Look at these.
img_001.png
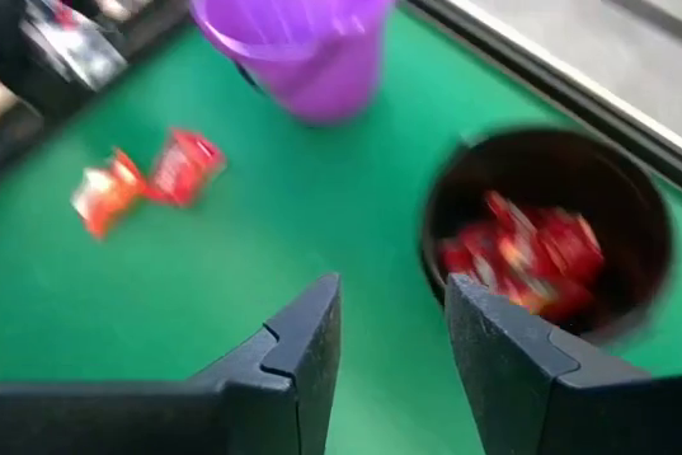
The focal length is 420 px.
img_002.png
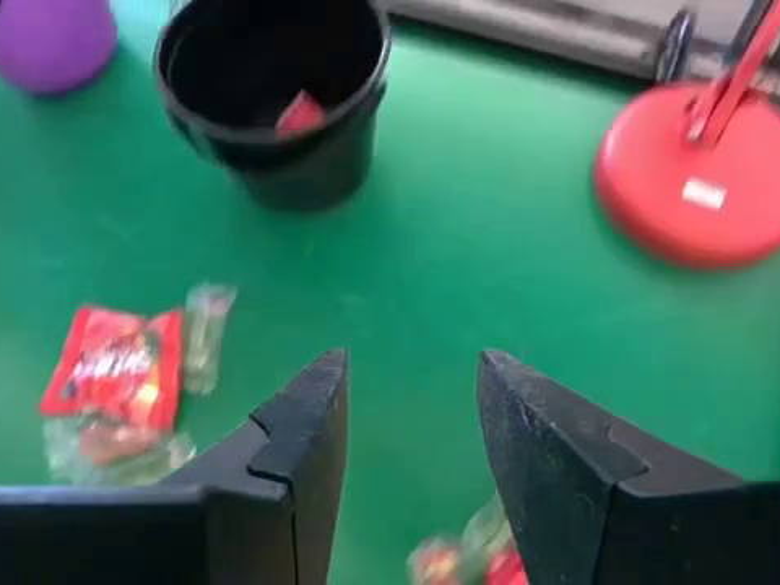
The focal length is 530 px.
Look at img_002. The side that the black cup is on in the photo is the left.
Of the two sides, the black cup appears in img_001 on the right.
